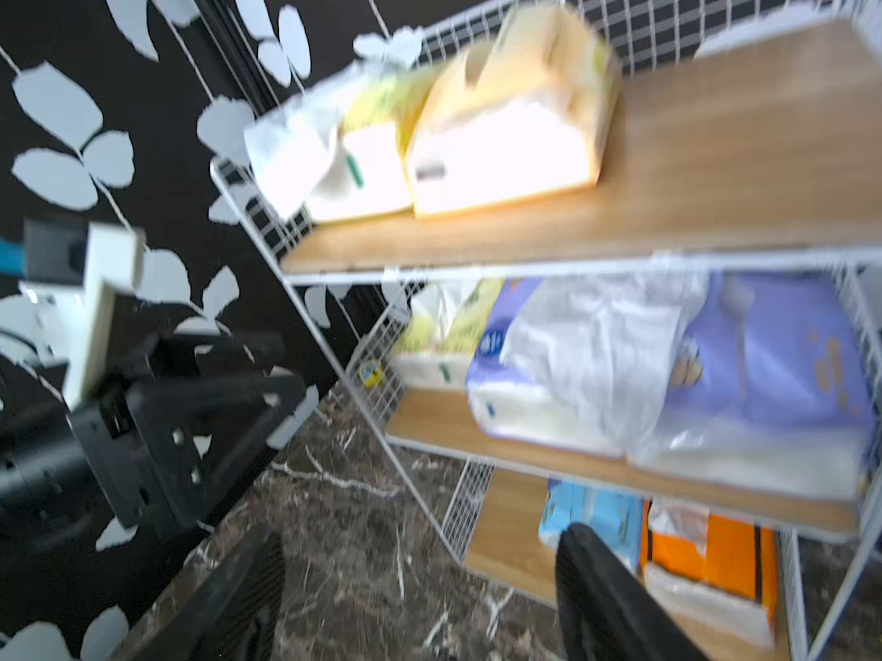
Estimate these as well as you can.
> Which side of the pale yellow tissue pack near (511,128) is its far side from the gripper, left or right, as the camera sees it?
right
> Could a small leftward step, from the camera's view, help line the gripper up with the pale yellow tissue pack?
no
